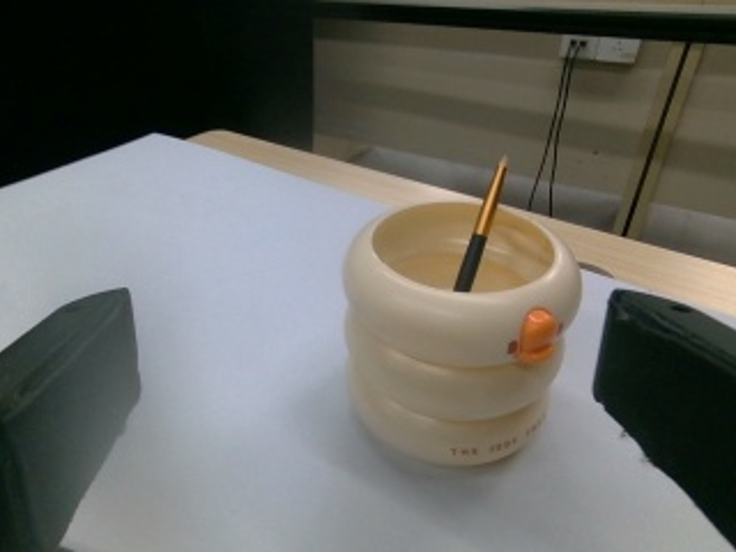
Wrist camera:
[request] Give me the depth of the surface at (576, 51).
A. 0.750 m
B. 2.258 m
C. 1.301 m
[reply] C
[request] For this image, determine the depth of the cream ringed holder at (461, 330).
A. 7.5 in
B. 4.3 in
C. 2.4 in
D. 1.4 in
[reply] A
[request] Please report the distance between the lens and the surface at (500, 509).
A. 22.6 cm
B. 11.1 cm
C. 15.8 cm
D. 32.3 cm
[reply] A
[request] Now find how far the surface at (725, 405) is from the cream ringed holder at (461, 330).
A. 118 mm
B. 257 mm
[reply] A
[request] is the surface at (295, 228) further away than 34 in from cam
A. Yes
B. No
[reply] B
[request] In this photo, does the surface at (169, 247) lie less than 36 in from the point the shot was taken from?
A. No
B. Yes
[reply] B
